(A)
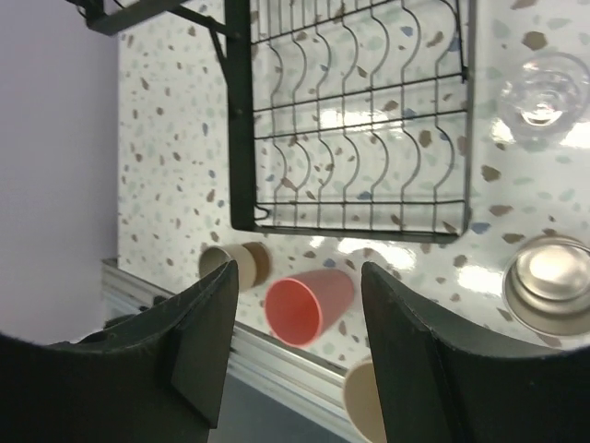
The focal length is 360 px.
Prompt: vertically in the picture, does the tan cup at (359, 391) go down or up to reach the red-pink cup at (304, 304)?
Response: up

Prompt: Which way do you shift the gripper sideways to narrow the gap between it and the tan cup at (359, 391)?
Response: right

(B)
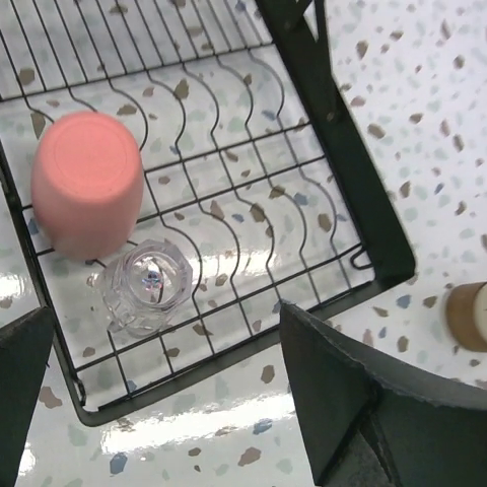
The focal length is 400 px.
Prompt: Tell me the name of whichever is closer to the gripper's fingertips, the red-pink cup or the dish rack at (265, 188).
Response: the red-pink cup

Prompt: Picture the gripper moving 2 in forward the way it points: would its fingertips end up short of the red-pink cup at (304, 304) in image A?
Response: yep

